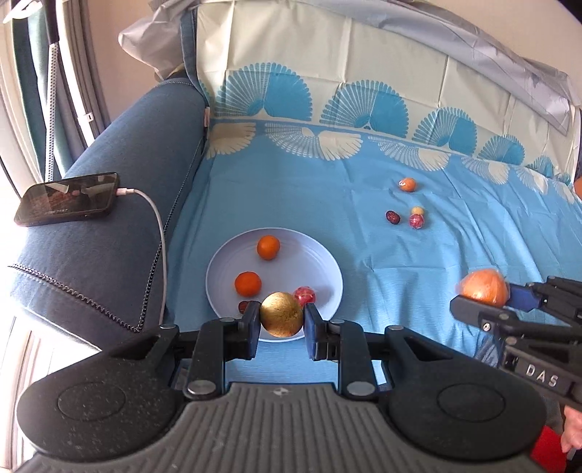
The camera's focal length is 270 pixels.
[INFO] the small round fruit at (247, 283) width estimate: 1.5 in
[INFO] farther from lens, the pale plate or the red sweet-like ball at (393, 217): The red sweet-like ball
